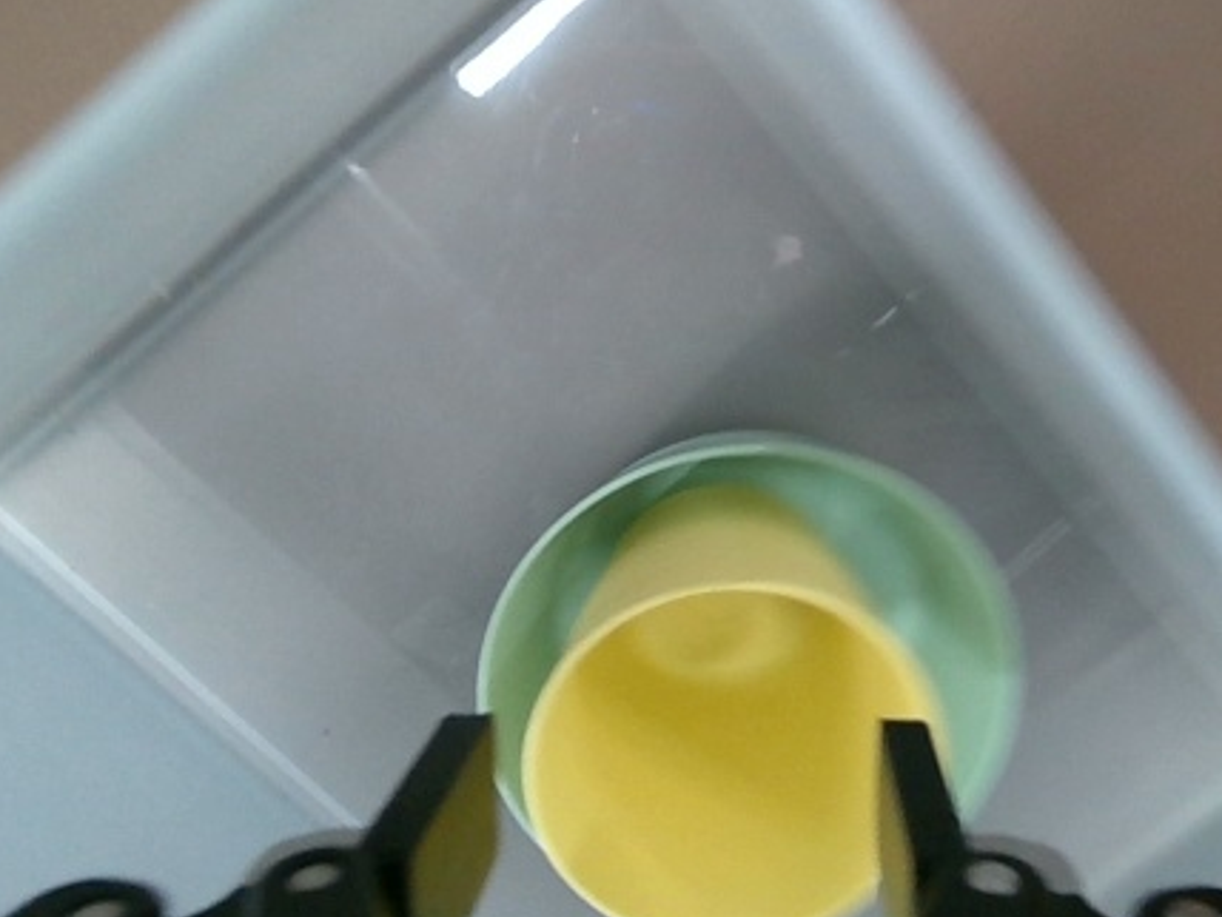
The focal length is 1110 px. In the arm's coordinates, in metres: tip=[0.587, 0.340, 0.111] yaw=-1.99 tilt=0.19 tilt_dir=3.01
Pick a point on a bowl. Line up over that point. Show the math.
Bowl: pixel (949, 565)
Going straight down, the gripper lands at: (687, 532)
Gap right in the picture ~ 0.065 m
Gap up in the picture ~ -0.023 m
Picture right, in the arm's axes = (cos(yaw), sin(yaw)) = (cos(-1.99), sin(-1.99)) = (-0.407, -0.913)
Picture up, in the arm's axes = (-sin(yaw), cos(yaw)) = (0.913, -0.407)
Move = gap right * picture right + gap up * picture up = 0.065 * (-0.407, -0.913) + (-0.023) * (0.913, -0.407) = (-0.047, -0.050) m
New position = tip + move = (0.587, 0.340) + (-0.047, -0.050) = (0.540, 0.290) m
Length of the move = sqrt((-0.047)**2 + (-0.050)**2) = 0.069 m
Lined up already (within 0.02 m)? 0.069 >= 0.02, so no
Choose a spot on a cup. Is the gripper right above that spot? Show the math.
Cup: pixel (705, 744)
Going straight down, the gripper lands at: (687, 532)
Gap right in the picture ~ 0.002 m
Gap up in the picture ~ -0.053 m
Picture right, in the arm's axes = (cos(yaw), sin(yaw)) = (cos(-1.99), sin(-1.99)) = (-0.407, -0.913)
Picture up, in the arm's axes = (-sin(yaw), cos(yaw)) = (0.913, -0.407)
Move = gap right * picture right + gap up * picture up = 0.002 * (-0.407, -0.913) + (-0.053) * (0.913, -0.407) = (-0.049, 0.020) m
New position = tip + move = (0.587, 0.340) + (-0.049, 0.020) = (0.538, 0.360) m
Length of the move = sqrt((-0.049)**2 + 0.020**2) = 0.053 m
Lined up (within 0.02 m)? 0.053 >= 0.02, so no
